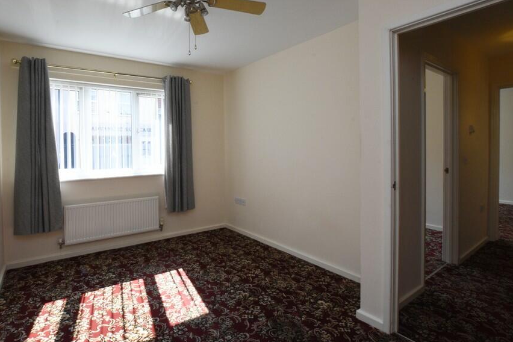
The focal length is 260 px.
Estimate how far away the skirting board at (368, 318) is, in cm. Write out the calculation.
Edge pixels: (355, 312), (384, 327)
True span: about 22.6 cm
Span in pixels = sqrt((384 - 355)^2 + (327 - 312)^2) = 33 px
Distance = focal length * true span / span in pixels = 260 * 22.6 / 33 = 178.1 cm
